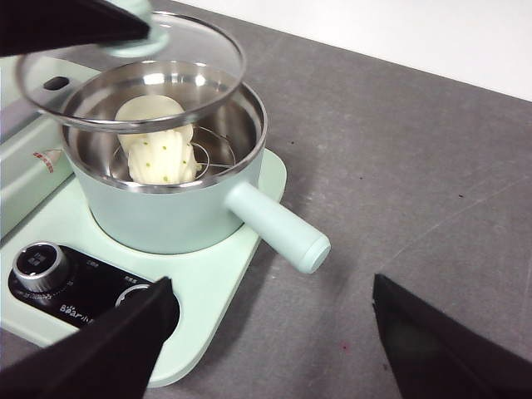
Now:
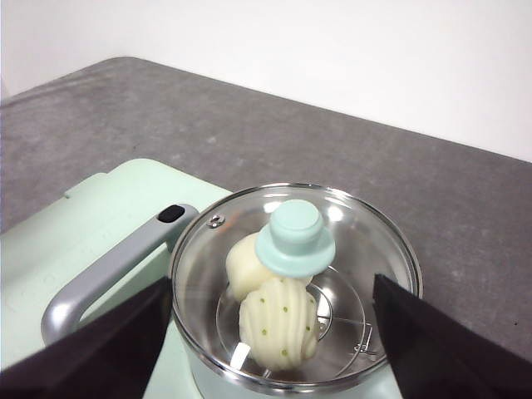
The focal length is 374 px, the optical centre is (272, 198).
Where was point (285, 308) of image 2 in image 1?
[164, 147]
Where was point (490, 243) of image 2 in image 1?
[349, 123]
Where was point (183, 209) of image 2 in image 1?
[67, 80]
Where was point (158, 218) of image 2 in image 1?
[44, 87]
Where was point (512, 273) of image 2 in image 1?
[363, 144]
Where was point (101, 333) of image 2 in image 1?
on the gripper
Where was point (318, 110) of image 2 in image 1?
[209, 13]
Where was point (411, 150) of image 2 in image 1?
[294, 51]
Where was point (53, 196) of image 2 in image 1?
out of view
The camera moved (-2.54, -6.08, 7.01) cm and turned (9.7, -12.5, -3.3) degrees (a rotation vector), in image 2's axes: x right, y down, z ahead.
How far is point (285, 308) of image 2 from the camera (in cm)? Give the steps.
Same point in image 1: (164, 147)
Lens distortion: small
Without the rotation = (164, 147) rotated by (-9.7, 12.5, 3.3) degrees = (250, 208)
Shift in y = 208 - 308 = -100 px
Pixels from centre = 208 - 198 = 10 px
Depth = (focal length · move down - pixels from centre · move ahead) / shift = (374 · (-6.08) - 10 · 7.01) / (-100) = (-2273.92 - 70.1) / (-100) = -2344.02 / (-100) = 23.4 cm
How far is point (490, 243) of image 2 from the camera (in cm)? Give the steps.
Same point in image 1: (349, 123)
Lens distortion: small
Without the rotation = (349, 123) rotated by (-9.7, 12.5, 3.3) degrees = (440, 192)
Shift in y = 192 - 243 = -51 px
Pixels from centre = 192 - 198 = -6 px
Depth = (focal length · move down - pixels from centre · move ahead) / shift = (374 · (-6.08) - (-6) · 7.01) / (-51) = (-2273.92 - (-42.06)) / (-51) = -2231.86 / (-51) = 43.8 cm
